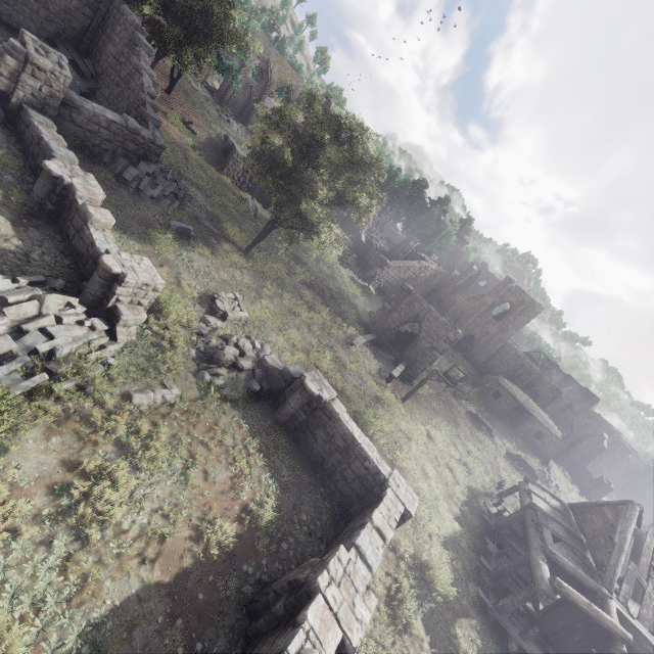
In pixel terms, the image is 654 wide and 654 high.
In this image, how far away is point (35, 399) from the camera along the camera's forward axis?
7195 millimetres

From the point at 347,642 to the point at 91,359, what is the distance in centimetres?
858

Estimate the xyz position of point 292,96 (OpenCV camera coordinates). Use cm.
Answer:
(-488, -3288, 4666)

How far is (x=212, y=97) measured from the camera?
1644 inches

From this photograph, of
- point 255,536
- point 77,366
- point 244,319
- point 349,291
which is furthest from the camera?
point 349,291

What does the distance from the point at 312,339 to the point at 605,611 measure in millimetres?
16607

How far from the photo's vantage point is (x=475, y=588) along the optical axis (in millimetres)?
13352

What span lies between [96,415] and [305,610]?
6254 millimetres

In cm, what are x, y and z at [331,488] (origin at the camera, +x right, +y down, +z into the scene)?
(17, 593, 1197)

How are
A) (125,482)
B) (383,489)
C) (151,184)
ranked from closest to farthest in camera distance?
1. (125,482)
2. (383,489)
3. (151,184)

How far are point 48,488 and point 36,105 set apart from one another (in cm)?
1468

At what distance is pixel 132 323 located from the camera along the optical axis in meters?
9.94

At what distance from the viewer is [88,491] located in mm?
6801

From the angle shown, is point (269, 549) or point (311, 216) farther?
point (311, 216)

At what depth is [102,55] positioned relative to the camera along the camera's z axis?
60.8 ft

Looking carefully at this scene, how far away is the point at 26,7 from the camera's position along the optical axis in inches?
670

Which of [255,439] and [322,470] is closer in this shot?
[255,439]

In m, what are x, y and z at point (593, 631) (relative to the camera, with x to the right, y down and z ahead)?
(10.65, 12.17, 13.09)

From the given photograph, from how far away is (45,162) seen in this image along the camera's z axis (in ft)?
34.3

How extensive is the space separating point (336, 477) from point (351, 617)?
556cm

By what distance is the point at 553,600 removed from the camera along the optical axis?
1188 cm

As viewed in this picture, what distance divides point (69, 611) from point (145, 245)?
40.4 ft
